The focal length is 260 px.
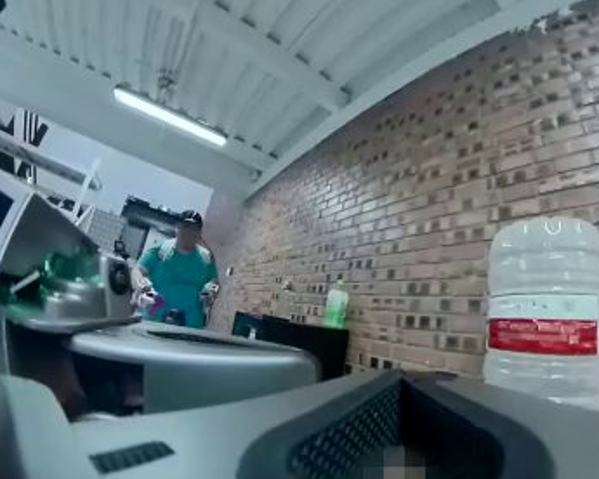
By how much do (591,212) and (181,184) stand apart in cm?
498.3

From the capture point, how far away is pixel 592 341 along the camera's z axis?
0.209 m

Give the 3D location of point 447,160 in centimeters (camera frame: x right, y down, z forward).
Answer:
(56.8, -32.8, 90.5)

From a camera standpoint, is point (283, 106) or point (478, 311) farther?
point (283, 106)

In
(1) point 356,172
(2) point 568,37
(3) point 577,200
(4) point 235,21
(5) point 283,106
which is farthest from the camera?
(5) point 283,106

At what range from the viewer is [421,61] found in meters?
1.277

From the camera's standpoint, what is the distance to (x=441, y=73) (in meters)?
1.089

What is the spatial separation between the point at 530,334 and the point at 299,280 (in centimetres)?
147.4

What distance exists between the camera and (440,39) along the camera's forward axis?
126.4cm

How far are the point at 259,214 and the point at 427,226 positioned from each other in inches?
89.64

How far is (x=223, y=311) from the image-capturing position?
10.707 ft

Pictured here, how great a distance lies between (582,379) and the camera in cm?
20.2

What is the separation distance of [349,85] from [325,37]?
1.557ft

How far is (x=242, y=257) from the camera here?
309.7 centimetres

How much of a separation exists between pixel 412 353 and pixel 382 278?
33.8 cm

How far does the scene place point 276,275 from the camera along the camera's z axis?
205.9 cm

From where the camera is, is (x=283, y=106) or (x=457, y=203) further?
(x=283, y=106)

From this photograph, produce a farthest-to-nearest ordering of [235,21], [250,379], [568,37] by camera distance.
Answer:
[235,21] > [568,37] > [250,379]

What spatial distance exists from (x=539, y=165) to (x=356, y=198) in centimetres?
93.6

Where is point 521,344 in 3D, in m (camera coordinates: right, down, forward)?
(0.329, 0.172, 0.288)

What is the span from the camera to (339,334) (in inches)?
42.88

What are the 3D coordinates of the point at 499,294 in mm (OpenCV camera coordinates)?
(346, 102, 367)

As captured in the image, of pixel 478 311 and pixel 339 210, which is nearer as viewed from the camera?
pixel 478 311
